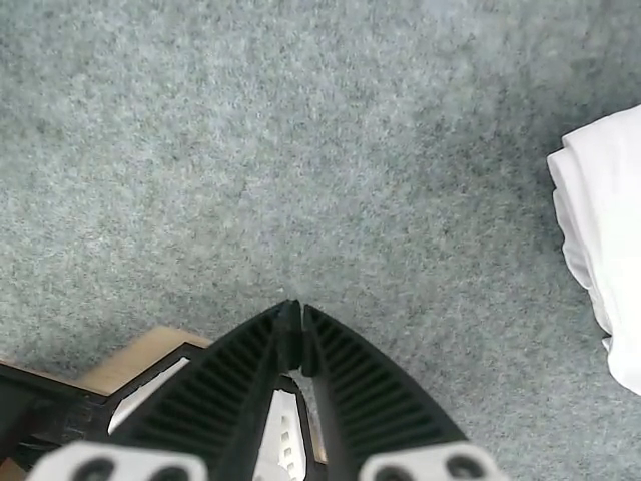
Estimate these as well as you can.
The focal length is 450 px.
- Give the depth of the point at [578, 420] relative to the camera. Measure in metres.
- about 0.265 m
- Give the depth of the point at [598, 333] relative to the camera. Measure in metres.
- about 0.244 m
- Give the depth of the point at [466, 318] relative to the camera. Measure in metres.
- about 0.238 m
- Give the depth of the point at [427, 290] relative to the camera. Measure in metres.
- about 0.231 m
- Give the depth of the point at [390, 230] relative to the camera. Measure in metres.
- about 0.220 m
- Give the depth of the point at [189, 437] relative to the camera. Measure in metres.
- about 0.082 m
